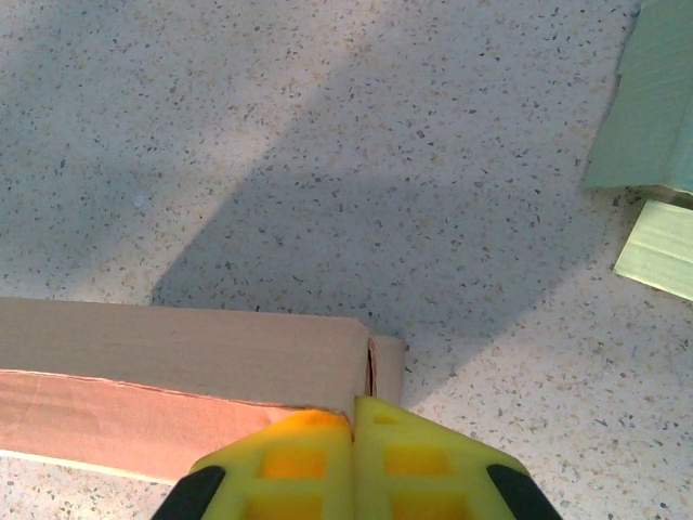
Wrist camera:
[request] From this vantage point, how far off is the box seen at x=173, y=359? In centimeters, please. Return JSON.
[reply] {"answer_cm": 10.5}
[request] Which one is closer up, point x=410, y=66 or point x=169, y=378? Return JSON.
[reply] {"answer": "point x=169, y=378"}
[request] Which is further into the scene, point x=393, y=53 or point x=180, y=455? Return JSON.
[reply] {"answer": "point x=393, y=53"}
[request] Tell me how far into the scene point x=364, y=64 sits, measured from the camera. In centimeters, please. Return JSON.
[reply] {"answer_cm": 23.3}
[request] Would point x=472, y=85 be more than 30 centimeters from the camera in this shot? Return JSON.
[reply] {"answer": false}
[request] What's the distance between point x=169, y=378 and the box seen at x=173, y=359? In centimeters, please. Return JSON.
[reply] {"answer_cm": 0.8}
